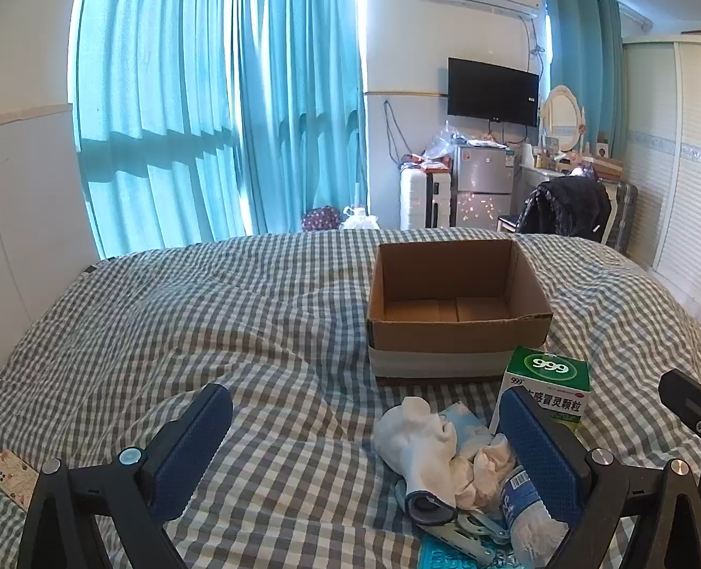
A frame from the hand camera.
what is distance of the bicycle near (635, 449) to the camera No bicycle in view, so I can't say.
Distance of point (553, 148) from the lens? It's about 1.941 metres away.
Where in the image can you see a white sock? (420, 441)
